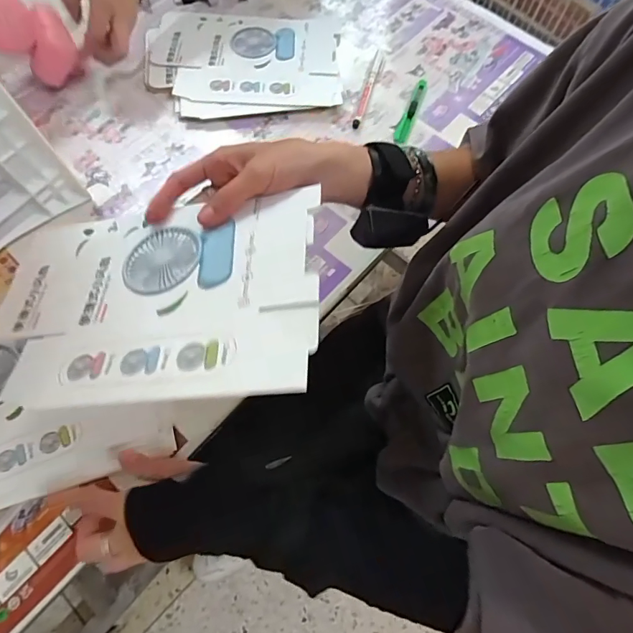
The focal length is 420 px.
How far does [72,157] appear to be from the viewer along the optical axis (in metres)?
0.542

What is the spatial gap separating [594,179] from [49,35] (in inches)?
25.90

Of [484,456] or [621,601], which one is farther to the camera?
[484,456]

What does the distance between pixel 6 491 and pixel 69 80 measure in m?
0.511

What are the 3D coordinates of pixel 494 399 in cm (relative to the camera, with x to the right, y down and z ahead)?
(12.4, 5.8, 29.6)

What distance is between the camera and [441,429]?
1.484ft

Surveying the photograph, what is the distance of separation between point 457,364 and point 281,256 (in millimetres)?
203

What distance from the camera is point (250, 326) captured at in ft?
0.887

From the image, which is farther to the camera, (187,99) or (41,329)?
(187,99)

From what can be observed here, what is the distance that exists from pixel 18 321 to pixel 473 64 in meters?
0.645

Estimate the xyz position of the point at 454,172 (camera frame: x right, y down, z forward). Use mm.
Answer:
(135, -140, 414)

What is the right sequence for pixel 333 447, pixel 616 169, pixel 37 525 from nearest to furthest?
1. pixel 616 169
2. pixel 37 525
3. pixel 333 447

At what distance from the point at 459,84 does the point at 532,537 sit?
0.564 metres

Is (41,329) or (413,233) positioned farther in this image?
(413,233)

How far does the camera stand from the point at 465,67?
0.604m

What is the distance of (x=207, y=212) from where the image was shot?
32.3 cm

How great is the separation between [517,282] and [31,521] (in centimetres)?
45.8

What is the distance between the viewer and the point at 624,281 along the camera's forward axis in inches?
8.25

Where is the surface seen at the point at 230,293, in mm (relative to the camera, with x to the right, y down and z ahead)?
(-59, -16, 290)

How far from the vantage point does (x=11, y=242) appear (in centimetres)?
48.5

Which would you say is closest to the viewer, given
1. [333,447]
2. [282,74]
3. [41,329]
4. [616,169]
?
[616,169]

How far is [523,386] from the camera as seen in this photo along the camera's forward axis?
26.6 cm

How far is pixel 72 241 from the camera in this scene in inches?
14.08
